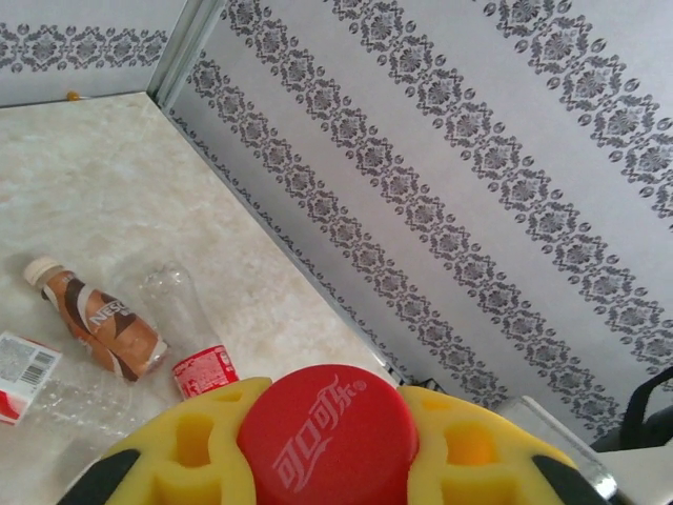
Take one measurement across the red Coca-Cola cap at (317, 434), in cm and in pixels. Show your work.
Actual size ~ 3.0 cm
Edge pixels: (239, 434), (415, 434)
Size in pixels = 415 - 239 = 176 px
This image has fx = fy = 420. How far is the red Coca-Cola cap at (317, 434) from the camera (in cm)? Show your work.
Distance = focal length * actual size / size in pixels = 420 * 3.0 / 176 = 7.2 cm
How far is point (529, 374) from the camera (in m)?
0.681
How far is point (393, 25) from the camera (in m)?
0.550
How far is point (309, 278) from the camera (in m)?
0.770
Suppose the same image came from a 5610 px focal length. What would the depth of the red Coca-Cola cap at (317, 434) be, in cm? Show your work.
Distance = focal length * actual size / size in pixels = 5610 * 3.0 / 176 = 95.6 cm
